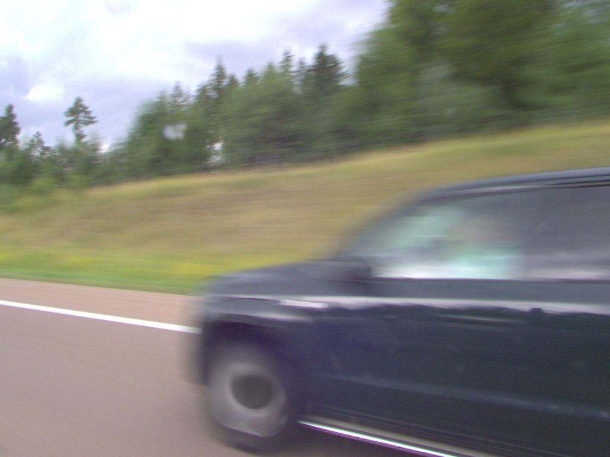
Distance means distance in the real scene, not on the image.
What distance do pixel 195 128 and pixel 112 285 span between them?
2479cm

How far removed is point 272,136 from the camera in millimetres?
33423

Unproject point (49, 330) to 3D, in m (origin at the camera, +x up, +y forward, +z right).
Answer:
(-1.50, 6.94, -3.89)

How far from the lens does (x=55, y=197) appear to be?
1126 inches

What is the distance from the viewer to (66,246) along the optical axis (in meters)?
19.9

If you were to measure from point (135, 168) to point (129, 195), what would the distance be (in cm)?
1136

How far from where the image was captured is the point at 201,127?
3602cm

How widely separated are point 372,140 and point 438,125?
390 centimetres

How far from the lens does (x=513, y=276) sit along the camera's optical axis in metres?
2.24

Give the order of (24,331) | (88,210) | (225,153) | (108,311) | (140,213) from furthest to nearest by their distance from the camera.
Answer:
(225,153), (88,210), (140,213), (108,311), (24,331)

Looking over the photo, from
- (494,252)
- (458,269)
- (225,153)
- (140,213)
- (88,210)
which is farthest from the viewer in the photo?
(225,153)

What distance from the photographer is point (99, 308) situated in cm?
894

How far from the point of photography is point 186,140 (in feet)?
114

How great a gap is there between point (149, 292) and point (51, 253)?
37.8 ft

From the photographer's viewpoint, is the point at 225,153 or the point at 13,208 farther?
the point at 225,153

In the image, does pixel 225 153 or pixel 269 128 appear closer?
pixel 269 128

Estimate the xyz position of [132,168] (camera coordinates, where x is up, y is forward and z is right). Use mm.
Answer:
(4691, 36857, -13884)

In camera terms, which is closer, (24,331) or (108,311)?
(24,331)

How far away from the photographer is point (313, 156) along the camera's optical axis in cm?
3090

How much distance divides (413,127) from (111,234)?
1857 cm

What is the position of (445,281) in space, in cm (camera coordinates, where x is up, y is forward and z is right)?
(-28, 257, 77)

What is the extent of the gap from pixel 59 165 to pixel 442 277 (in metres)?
45.1

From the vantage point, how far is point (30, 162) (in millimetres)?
44313
